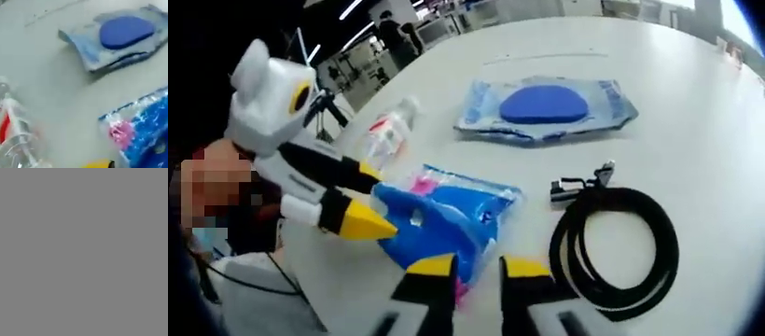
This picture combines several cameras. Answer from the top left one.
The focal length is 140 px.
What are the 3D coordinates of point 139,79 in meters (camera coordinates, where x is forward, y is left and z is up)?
(0.178, -0.074, 0.006)

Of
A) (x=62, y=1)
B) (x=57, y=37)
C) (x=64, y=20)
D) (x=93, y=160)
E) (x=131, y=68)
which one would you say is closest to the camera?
(x=93, y=160)

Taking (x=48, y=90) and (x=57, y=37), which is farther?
(x=57, y=37)

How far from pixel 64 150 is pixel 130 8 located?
1.034 ft

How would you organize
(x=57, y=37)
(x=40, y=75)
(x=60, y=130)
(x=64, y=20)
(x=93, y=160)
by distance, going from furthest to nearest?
(x=64, y=20)
(x=57, y=37)
(x=40, y=75)
(x=60, y=130)
(x=93, y=160)

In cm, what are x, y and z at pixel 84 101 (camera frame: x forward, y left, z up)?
(17.7, 0.0, -2.2)

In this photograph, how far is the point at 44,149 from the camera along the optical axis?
6.13 inches

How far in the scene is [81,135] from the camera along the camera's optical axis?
0.508ft

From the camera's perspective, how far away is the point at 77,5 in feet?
1.112

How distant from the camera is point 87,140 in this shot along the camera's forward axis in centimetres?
15.0

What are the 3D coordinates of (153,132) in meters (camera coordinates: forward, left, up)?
(0.123, -0.069, -0.050)

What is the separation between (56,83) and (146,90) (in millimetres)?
128

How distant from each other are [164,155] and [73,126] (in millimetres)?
109

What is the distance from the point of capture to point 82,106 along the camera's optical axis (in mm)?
174

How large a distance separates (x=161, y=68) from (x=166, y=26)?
107 mm

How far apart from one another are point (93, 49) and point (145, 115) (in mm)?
122

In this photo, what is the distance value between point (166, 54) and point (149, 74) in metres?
0.055

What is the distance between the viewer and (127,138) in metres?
0.134

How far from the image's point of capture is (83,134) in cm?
15.5

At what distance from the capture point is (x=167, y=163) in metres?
0.104

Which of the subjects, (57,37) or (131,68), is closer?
(131,68)

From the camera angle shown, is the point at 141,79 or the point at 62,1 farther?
the point at 62,1

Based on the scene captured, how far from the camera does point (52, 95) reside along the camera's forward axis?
0.193 metres
